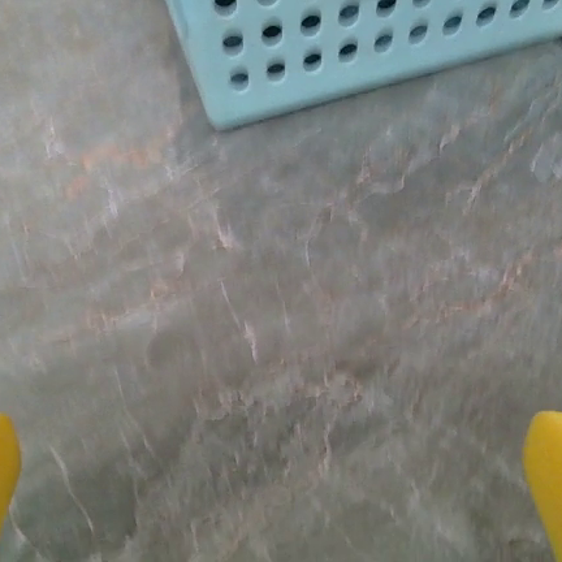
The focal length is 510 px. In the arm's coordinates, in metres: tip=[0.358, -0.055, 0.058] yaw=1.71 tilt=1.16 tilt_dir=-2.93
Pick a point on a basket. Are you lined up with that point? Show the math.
Basket: pixel (288, 27)
Where the gripper would land if lowered vertically: (300, 495)
Offset right in the image ≈ 0.008 m (measured parallel to the ground, though from here the point appears left of the landing spot)
Offset up in the image ≈ 0.142 m
Image right, in the arm's axes = (cos(yaw), sin(yaw)) = (cos(1.71), sin(1.71)) = (-0.139, 0.990)
Image up, in the arm's axes = (-sin(yaw), cos(yaw)) = (-0.990, -0.139)
Move = offset right * image right + offset up * image up = 0.008 * (-0.139, 0.990) + 0.142 * (-0.990, -0.139) = (-0.142, -0.012) m
Target = tip + move = (0.358, -0.055) + (-0.142, -0.012) = (0.216, -0.067) m
Length of the move = sqrt((-0.142)^2 + (-0.012)^2) = 0.143 m
Lined up (within 0.02 m)? 0.143 >= 0.02, so no
